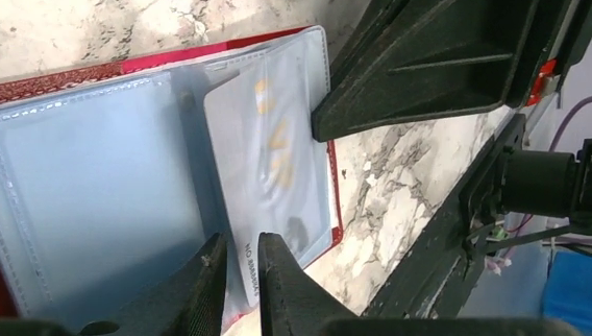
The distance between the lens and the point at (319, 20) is 21 centimeters.
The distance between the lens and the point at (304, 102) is 18 centimeters.
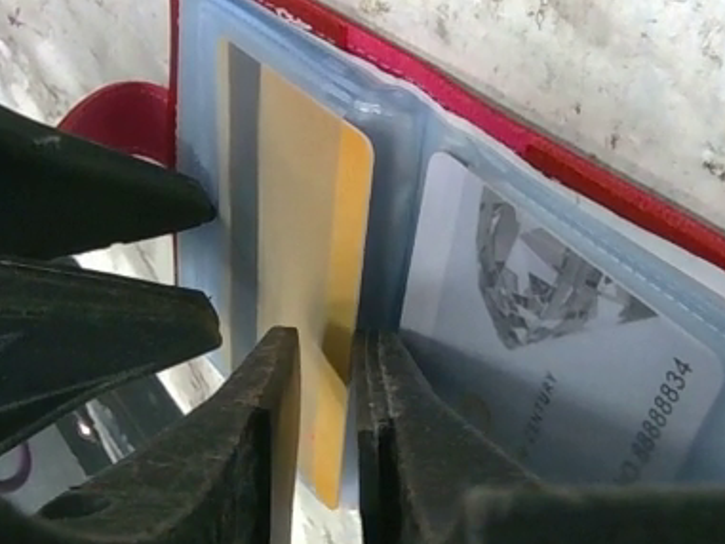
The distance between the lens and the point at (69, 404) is 17 centimeters.
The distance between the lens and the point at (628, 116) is 10 centimeters.
